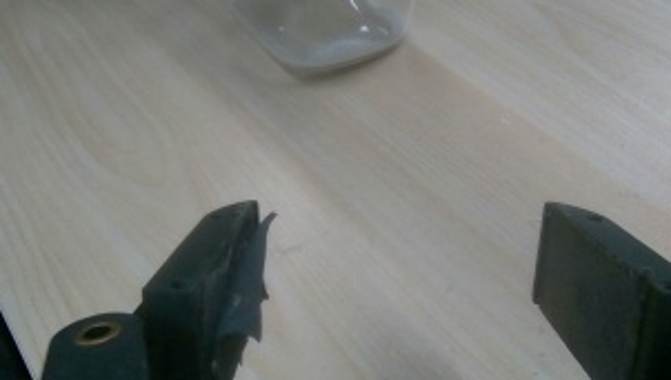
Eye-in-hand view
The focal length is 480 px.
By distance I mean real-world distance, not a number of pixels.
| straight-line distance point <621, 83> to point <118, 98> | 22 cm |
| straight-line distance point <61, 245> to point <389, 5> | 18 cm |
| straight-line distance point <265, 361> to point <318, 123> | 10 cm |
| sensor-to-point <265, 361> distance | 14 cm |
